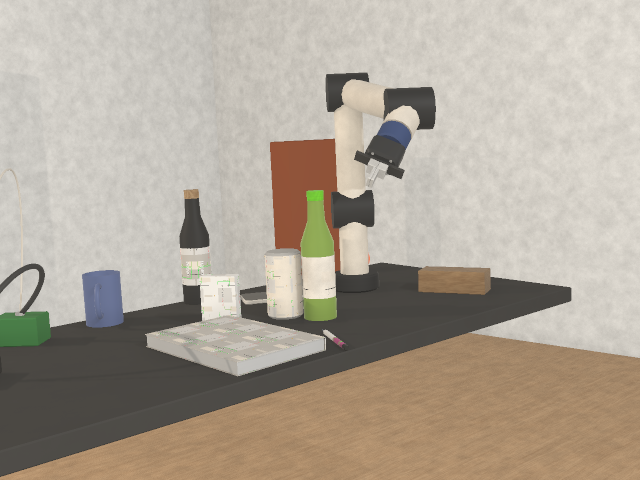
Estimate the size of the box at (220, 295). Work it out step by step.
Physical size ≈ 7.5 cm
Endpoints: (219, 274), (221, 316)
Apparent size = √((221 - 219)² + (316 - 274)²) = 42 px
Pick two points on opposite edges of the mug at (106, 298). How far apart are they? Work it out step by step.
Physical size ≈ 6.7 cm
Endpoints: (84, 300), (121, 297)
Apparent size = √((121 - 84)² + (300 - 297)²) = 37 px
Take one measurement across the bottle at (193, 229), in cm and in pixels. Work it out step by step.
Physical size ≈ 23.2 cm
Endpoints: (191, 189), (198, 304)
Apparent size = √((198 - 191)² + (304 - 189)²) = 115 px
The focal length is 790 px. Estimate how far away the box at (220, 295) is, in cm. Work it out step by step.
Distance from the camera = focal length × physical size / apparent size = 790 × 7.5 / 42 = 141.1 cm
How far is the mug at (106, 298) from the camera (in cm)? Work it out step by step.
Distance from the camera = focal length × physical size / apparent size = 790 × 6.7 / 37 = 143.1 cm
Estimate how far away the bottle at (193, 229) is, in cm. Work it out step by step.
Distance from the camera = focal length × physical size / apparent size = 790 × 23.2 / 115 = 159.4 cm
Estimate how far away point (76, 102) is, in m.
4.368
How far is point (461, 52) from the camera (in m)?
3.921
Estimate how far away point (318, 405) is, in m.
3.107
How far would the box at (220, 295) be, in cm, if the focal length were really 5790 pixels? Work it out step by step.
Distance from the camera = focal length × physical size / apparent size = 5790 × 7.5 / 42 = 1033.9 cm
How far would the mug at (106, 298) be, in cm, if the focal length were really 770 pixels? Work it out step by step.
Distance from the camera = focal length × physical size / apparent size = 770 × 6.7 / 37 = 139.4 cm
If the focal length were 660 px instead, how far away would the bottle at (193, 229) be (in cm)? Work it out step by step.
Distance from the camera = focal length × physical size / apparent size = 660 × 23.2 / 115 = 133.1 cm
